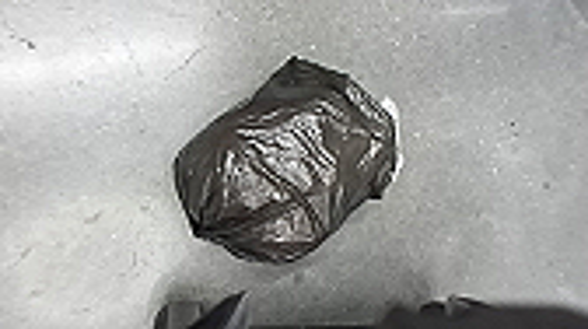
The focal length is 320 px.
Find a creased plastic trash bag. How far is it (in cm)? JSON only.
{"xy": [271, 166], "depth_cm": 42.4}
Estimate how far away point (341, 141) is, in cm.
45.2
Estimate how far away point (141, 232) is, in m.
0.58
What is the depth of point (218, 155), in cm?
42.5
